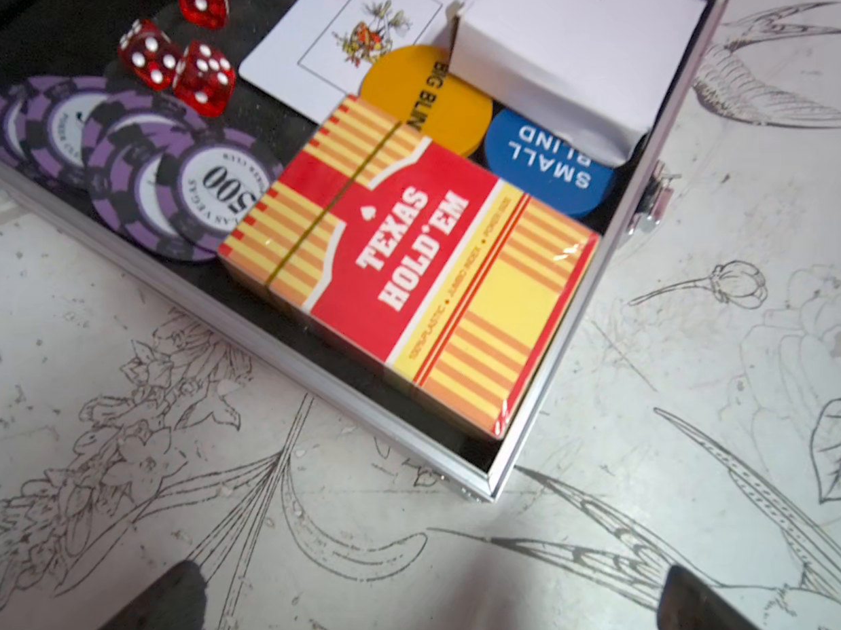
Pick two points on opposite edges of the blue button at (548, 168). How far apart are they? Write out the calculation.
Physical size ≈ 4.5 cm
Edges: (487, 133), (603, 200)
Apparent size = √((603 - 487)² + (200 - 133)²) = 134 px
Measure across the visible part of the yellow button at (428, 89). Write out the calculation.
Physical size ≈ 4.7 cm
Edges: (377, 60), (489, 124)
Apparent size = √((489 - 377)² + (124 - 60)²) = 129 px
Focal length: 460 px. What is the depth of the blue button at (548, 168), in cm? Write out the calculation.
Depth = focal length · physical size / apparent size = 460 · 4.5 / 134 = 15.4 cm
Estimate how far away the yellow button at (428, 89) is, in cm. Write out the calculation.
Depth = focal length · physical size / apparent size = 460 · 4.7 / 129 = 16.8 cm
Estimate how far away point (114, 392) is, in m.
0.145
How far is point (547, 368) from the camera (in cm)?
12.2
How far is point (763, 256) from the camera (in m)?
0.176
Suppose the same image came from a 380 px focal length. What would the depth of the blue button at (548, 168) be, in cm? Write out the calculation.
Depth = focal length · physical size / apparent size = 380 · 4.5 / 134 = 12.8 cm
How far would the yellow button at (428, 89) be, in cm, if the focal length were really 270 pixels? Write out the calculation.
Depth = focal length · physical size / apparent size = 270 · 4.7 / 129 = 9.8 cm
